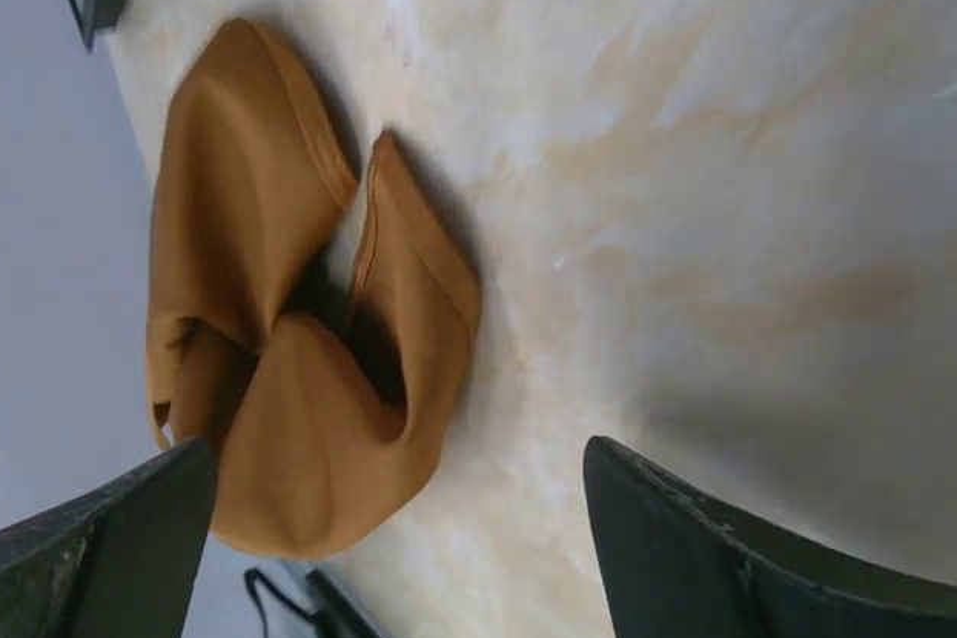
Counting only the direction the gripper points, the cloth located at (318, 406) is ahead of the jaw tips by 0.052m.
